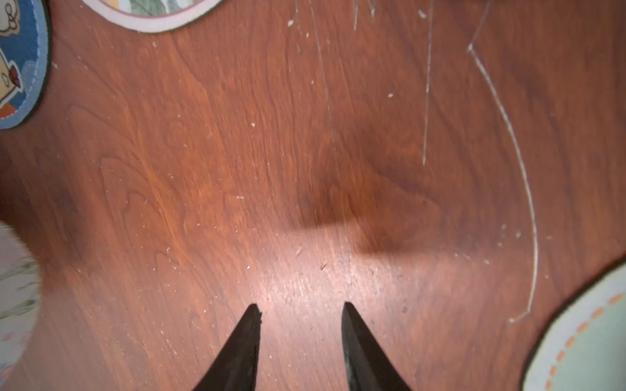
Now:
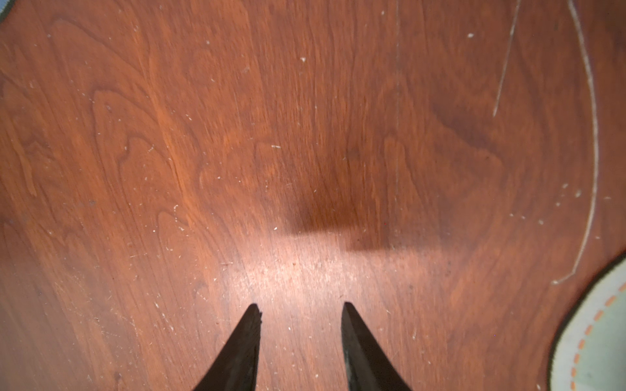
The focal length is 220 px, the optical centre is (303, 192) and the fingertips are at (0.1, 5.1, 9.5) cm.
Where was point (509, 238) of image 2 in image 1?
[458, 277]
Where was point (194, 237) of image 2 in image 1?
[184, 274]
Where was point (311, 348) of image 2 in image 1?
[291, 375]
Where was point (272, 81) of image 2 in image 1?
[231, 144]
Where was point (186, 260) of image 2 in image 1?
[180, 294]
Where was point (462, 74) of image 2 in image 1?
[388, 129]
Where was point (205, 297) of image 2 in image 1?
[198, 327]
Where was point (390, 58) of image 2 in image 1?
[324, 119]
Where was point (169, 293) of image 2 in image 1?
[170, 322]
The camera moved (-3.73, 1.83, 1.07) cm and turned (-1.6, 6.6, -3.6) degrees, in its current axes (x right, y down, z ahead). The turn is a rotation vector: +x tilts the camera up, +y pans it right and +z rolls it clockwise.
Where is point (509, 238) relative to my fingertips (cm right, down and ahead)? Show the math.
Same point in image 1: (458, 277)
Lens distortion: small
Corrected for the turn = (458, 277) rotated by (1.6, -6.6, 3.6) degrees = (417, 273)
Disparity in x = 417 − 509 = -92 px
Pixels from centre = 417 − 303 = 114 px
Depth = (focal length × move right − pixels from centre × move ahead) / disparity = (220 × (-3.73) − 114 × 1.07) / (-92) = (-820.6 − 121.98) / (-92) = -942.58 / (-92) = 10.2 cm
Right of the camera = (x − centre x) × depth / focal length = (509 − 303) × 10.2 / 220 = 9.6 cm
Down from the camera = (y − centre y) × depth / focal length = (238 − 192) × 10.2 / 220 = 2.1 cm
From the fingertips = (right, down, depth) − fingertips = (9.6, 2.1, 10.2) − (0.1, 5.1, 9.5) = (9.5, -3.0, 0.7) cm
Between the fingers? no
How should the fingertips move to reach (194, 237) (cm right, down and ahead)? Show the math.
Same point in image 1: (184, 274)
Lens distortion: small
Corrected for the turn = (184, 274) rotated by (1.6, -6.6, 3.6) degrees = (145, 264)
Disparity in x = 145 − 194 = -49 px
Pixels from centre = 145 − 303 = -158 px
Depth = (focal length × move right − pixels from centre × move ahead) / disparity = (220 × (-3.73) − (-158) × 1.07) / (-49) = (-820.6 − (-169.06)) / (-49) = -651.54 / (-49) = 13.3 cm
Right of the camera ≈ -6.6 cm
Down from the camera ≈ 2.5 cm
From the fingertips = (right, down, depth) − fingertips = (-6.6, 2.5, 13.3) − (0.1, 5.1, 9.5) = (-6.7, -2.6, 3.8) cm
Between the fingers? no
